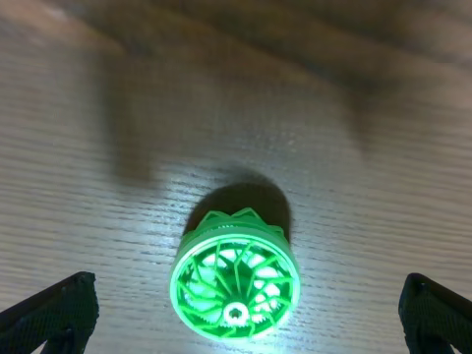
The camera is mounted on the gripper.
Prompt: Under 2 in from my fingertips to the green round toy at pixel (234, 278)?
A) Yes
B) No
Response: A

